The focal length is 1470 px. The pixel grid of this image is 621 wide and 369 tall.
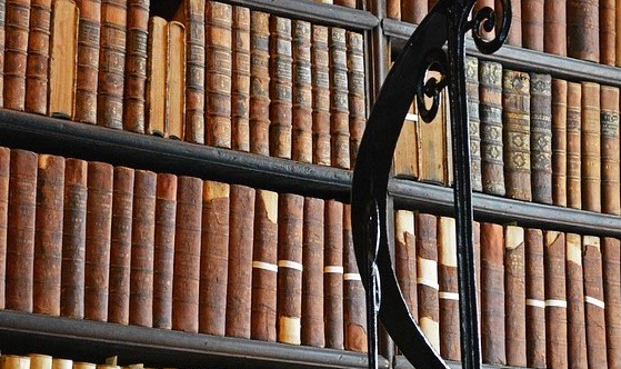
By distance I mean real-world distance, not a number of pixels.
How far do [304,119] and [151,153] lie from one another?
302mm

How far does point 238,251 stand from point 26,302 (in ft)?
1.30

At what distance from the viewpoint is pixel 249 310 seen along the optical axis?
252cm

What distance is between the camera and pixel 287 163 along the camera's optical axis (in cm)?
260

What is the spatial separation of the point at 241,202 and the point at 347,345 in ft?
1.04

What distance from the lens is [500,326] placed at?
2738 millimetres

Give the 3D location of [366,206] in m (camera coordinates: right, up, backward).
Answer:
(0.07, -0.03, -1.90)

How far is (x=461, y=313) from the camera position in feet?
5.20

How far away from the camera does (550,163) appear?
2886 millimetres

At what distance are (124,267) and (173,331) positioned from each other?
13 cm

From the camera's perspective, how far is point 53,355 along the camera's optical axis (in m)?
2.55

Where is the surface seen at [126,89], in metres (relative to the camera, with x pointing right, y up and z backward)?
(-0.31, 0.16, -2.49)

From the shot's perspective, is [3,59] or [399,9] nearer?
[3,59]

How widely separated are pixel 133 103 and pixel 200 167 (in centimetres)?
19

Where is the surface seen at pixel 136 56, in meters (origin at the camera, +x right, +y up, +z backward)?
(-0.30, 0.22, -2.50)

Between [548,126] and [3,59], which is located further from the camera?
[548,126]

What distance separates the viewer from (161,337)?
7.88 ft

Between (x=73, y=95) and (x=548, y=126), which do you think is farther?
(x=548, y=126)

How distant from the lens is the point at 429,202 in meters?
2.76

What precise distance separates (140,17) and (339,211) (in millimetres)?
497

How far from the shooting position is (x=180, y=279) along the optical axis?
2.46 m
